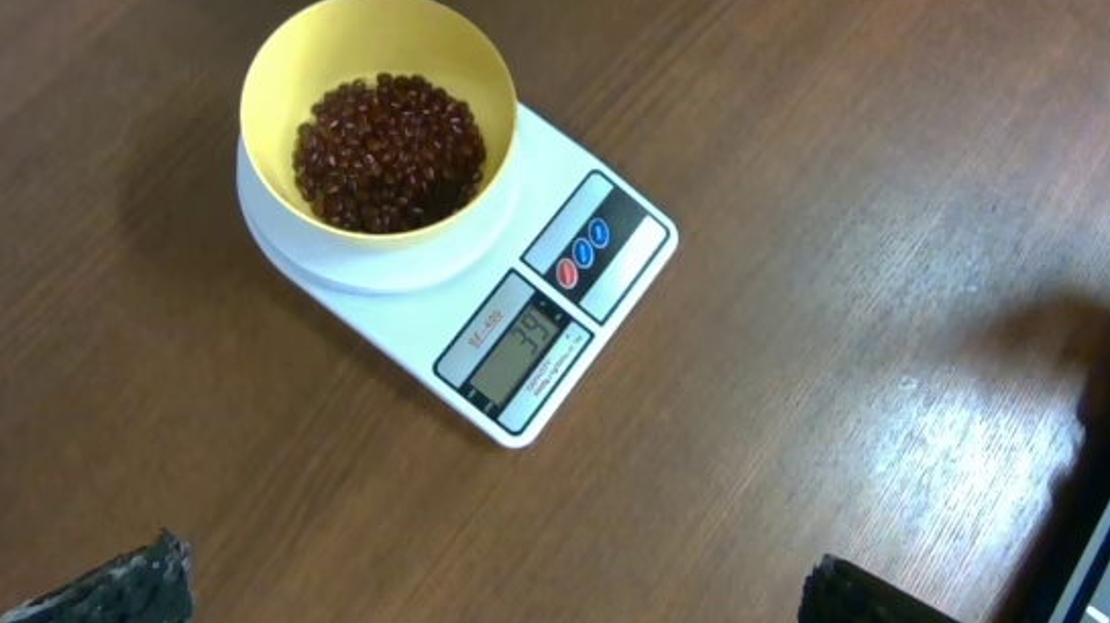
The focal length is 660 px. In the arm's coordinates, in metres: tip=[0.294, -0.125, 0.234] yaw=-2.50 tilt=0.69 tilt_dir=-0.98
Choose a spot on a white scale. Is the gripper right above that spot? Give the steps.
White scale: pixel (493, 306)
Spot straight below the gripper: (482, 535)
Offset right in the image ~ 0.004 m
Offset up in the image ~ 0.113 m
Image right, in the arm's axes = (cos(yaw), sin(yaw)) = (cos(-2.50), sin(-2.50)) = (-0.801, -0.598)
Image up, in the arm's axes = (-sin(yaw), cos(yaw)) = (0.598, -0.801)
Move = offset right * image right + offset up * image up = 0.004 * (-0.801, -0.598) + 0.113 * (0.598, -0.801) = (0.064, -0.093) m
Target = tip + move = (0.294, -0.125) + (0.064, -0.093) = (0.358, -0.218) m
Length of the move = sqrt(0.064**2 + (-0.093)**2) = 0.113 m
Lined up (within 0.02 m)? 0.113 >= 0.02, so no
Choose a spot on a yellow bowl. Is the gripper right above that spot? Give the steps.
Yellow bowl: pixel (371, 31)
Spot straight below the gripper: (482, 535)
Offset right in the image ~ -0.057 m
Offset up in the image ~ 0.235 m
Image right, in the arm's axes = (cos(yaw), sin(yaw)) = (cos(-2.50), sin(-2.50)) = (-0.801, -0.598)
Image up, in the arm's axes = (-sin(yaw), cos(yaw)) = (0.598, -0.801)
Move = offset right * image right + offset up * image up = -0.057 * (-0.801, -0.598) + 0.235 * (0.598, -0.801) = (0.186, -0.154) m
Target = tip + move = (0.294, -0.125) + (0.186, -0.154) = (0.480, -0.279) m
Length of the move = sqrt(0.186**2 + (-0.154)**2) = 0.241 m
Lined up (within 0.02 m)? 0.241 >= 0.02, so no
